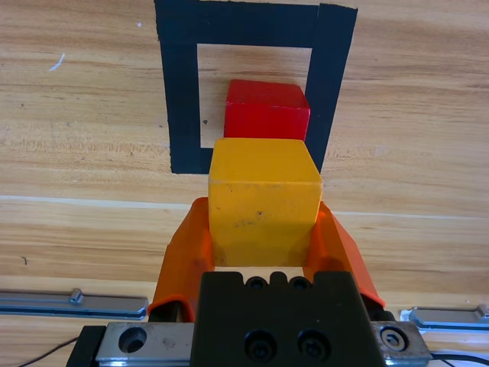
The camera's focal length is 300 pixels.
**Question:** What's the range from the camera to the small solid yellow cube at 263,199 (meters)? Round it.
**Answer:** Roughly 0.11 meters from the viewpoint.

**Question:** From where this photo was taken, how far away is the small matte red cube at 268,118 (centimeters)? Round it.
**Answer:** 14 centimeters.

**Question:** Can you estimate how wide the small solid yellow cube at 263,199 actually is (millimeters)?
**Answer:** Looks like 41 millimeters.

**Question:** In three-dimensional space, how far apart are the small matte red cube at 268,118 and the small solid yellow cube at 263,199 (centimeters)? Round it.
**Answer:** ~5 centimeters

